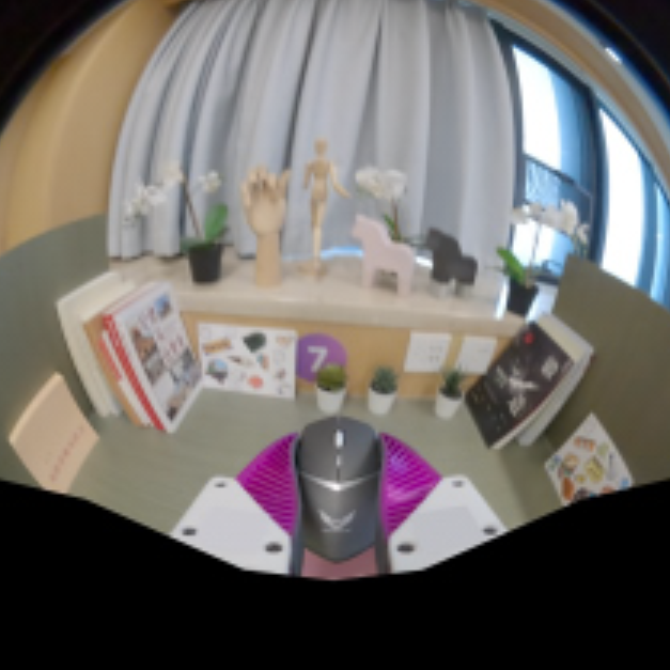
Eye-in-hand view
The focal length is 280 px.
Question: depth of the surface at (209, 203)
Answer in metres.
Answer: 0.747 metres

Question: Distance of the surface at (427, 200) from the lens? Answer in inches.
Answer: 30.7 inches

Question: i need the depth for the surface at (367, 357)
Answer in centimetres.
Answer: 57.1 centimetres

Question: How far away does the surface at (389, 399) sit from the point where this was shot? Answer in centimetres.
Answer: 54.7 centimetres

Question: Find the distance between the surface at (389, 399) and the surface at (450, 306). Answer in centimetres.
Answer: 23.5 centimetres

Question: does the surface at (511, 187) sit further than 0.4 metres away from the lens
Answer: yes

